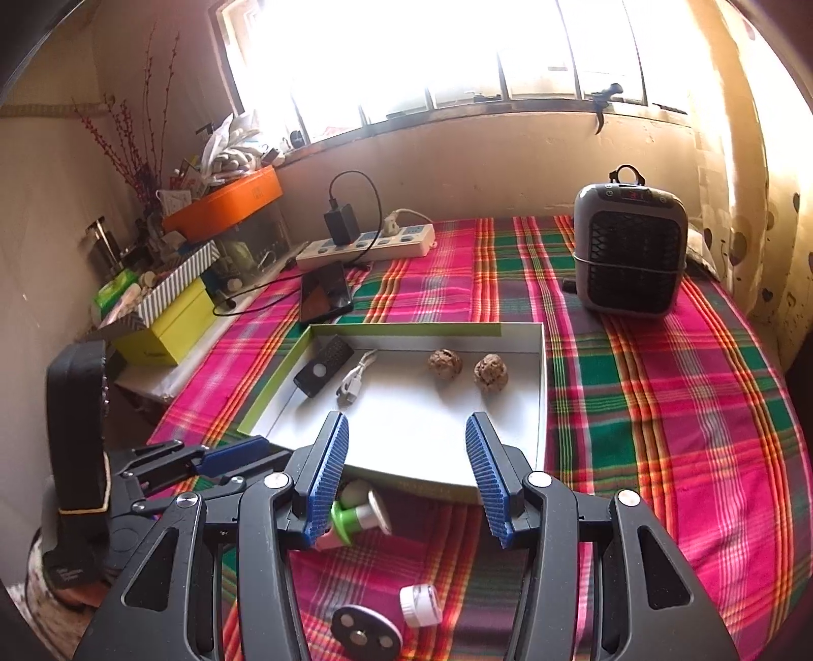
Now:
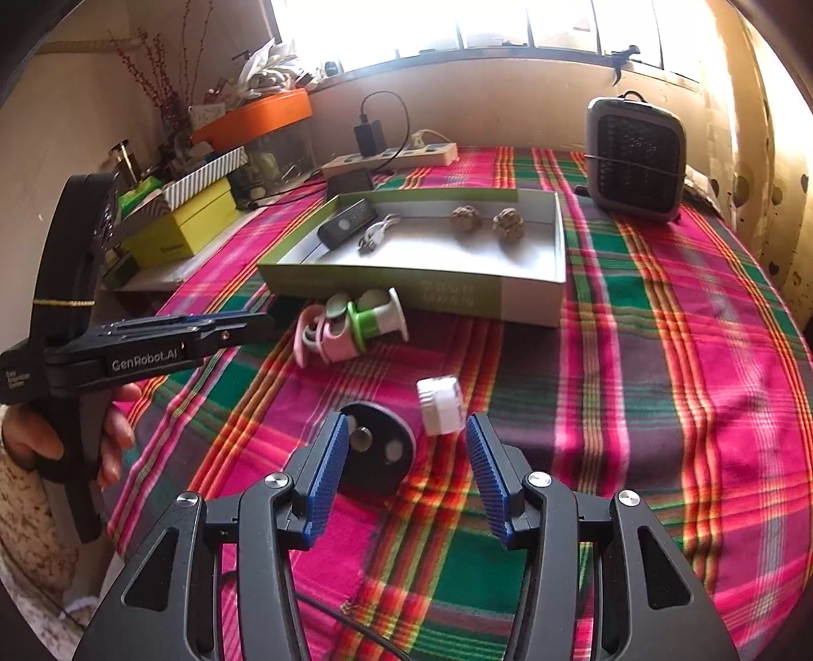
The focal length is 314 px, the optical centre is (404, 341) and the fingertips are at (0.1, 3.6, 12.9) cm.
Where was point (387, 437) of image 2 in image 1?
[379, 634]
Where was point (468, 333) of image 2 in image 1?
[447, 522]
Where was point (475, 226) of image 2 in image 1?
[455, 374]
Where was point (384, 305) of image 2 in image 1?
[365, 507]
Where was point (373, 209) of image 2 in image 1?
[348, 345]
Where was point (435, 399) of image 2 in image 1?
[414, 611]
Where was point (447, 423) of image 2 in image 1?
[426, 621]
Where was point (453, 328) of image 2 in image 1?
[433, 516]
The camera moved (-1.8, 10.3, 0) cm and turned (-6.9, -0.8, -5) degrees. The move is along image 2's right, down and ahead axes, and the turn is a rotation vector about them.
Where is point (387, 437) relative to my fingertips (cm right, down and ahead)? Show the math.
In image 1: (379, 634)
Lens distortion: too large to triangulate
Estimated depth ≈ 13.5 cm
Right of the camera ≈ -0.7 cm
Down from the camera ≈ 4.3 cm
From the fingertips = (right, down, depth) - fingertips = (-0.7, 4.3, 13.5) - (0.1, 3.6, 12.9) = (-0.8, 0.7, 0.6) cm
Between the fingers? yes
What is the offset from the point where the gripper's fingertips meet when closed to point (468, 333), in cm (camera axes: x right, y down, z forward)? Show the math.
In image 1: (447, 522)
Lens distortion: too large to triangulate
Estimated depth ≈ 19.4 cm
Right of the camera = (x - centre x) × depth / focal length = (468 - 404) × 19.4 / 314 = 4.0 cm
Down from the camera = (y - centre y) × depth / focal length = (333 - 341) × 19.4 / 314 = -0.5 cm
From the fingertips = (right, down, depth) - fingertips = (4.0, -0.5, 19.4) - (0.1, 3.6, 12.9) = (3.9, -4.1, 6.5) cm
Between the fingers? no
